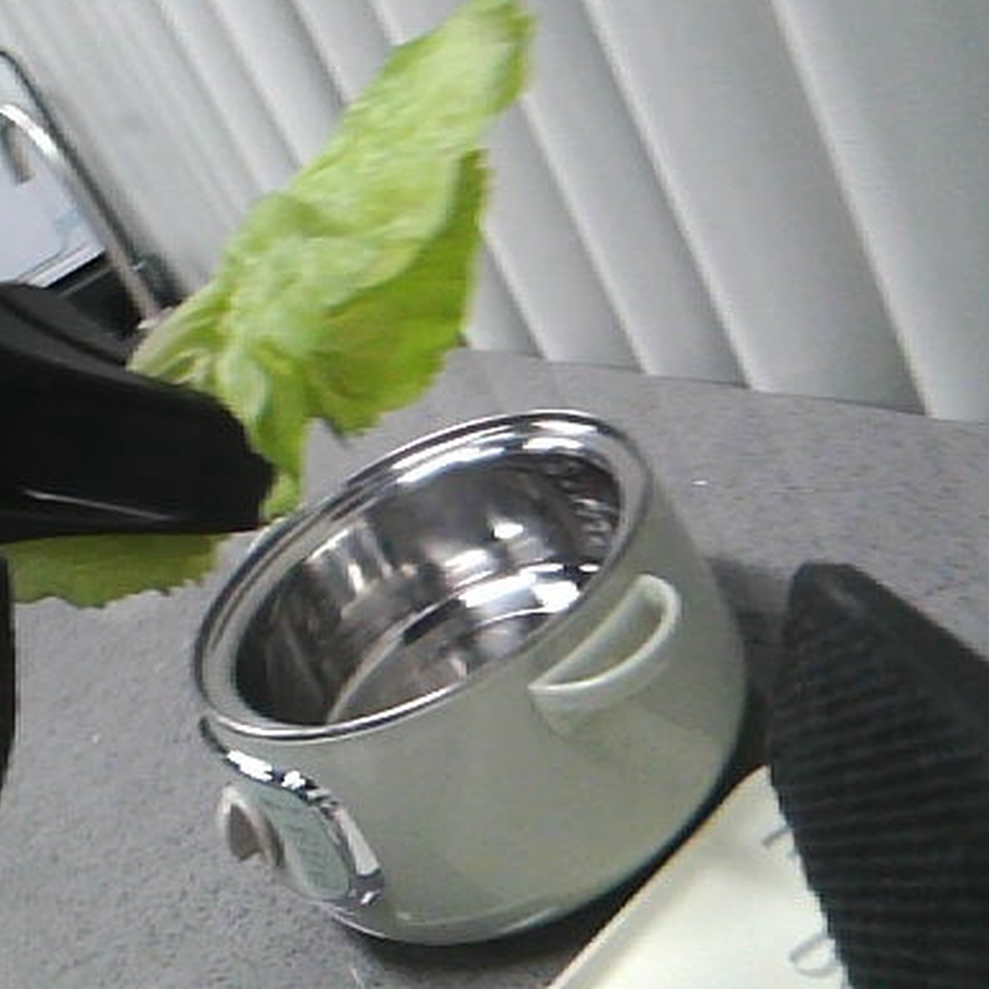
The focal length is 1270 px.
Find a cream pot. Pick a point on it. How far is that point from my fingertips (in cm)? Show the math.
Where the fingertips would meet: pixel (405, 655), depth ≈ 12.0 cm
Cream pot: pixel (372, 682), depth ≈ 64.7 cm
Ahead = object depth − fingertip depth = 64.7 − 12.0 = 52.7 cm
Right of the fingertips ≈ -1.6 cm
Down from the fingertips ≈ 14.5 cm
Total distance = √(ahead² + right² + down²) = √(52.7² + (-1.6)² + 14.5²) = 54.7 cm
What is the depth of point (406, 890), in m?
0.511
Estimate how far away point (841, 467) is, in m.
0.765
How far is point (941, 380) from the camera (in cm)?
74.5
